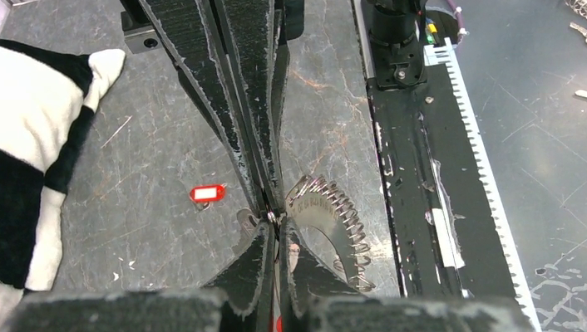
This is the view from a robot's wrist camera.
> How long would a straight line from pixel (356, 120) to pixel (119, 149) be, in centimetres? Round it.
About 36 centimetres.
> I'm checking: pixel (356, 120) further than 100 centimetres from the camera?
No
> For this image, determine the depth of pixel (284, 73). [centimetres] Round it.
Maybe 16 centimetres.
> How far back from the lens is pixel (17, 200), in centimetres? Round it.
Somewhere near 42 centimetres.
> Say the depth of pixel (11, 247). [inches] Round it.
Roughly 16 inches.
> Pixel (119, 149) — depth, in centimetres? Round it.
Around 54 centimetres.
